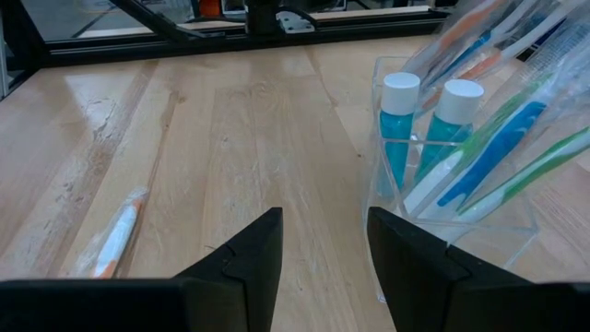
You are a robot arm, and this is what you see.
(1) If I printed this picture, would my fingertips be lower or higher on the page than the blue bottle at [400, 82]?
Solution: Lower
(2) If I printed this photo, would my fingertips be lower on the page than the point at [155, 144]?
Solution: Yes
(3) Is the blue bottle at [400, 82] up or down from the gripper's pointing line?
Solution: Up
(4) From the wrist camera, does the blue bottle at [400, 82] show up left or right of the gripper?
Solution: Right
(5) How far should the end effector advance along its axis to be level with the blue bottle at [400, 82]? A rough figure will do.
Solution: 10 cm
